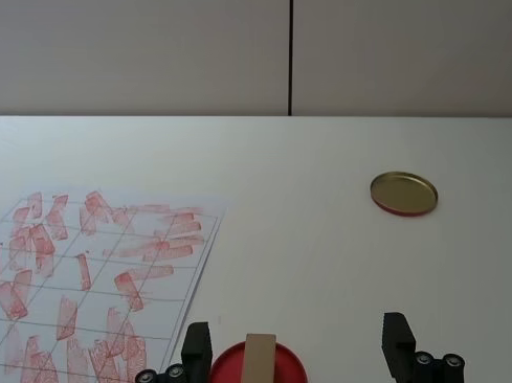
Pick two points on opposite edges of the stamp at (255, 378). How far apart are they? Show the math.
True size ~ 1.8 cm
Opposite edges: (241, 378), (273, 380)
Size in the image = sqrt((273 - 241)**2 + (380 - 378)**2) = 32 px
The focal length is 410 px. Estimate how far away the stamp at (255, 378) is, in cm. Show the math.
Depth = focal length * true size / size in the image = 410 * 1.8 / 32 = 23.1 cm
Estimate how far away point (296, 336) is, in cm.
30.0
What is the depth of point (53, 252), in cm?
34.8
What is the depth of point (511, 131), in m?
0.498
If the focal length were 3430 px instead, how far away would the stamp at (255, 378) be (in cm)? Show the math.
Depth = focal length * true size / size in the image = 3430 * 1.8 / 32 = 192.9 cm
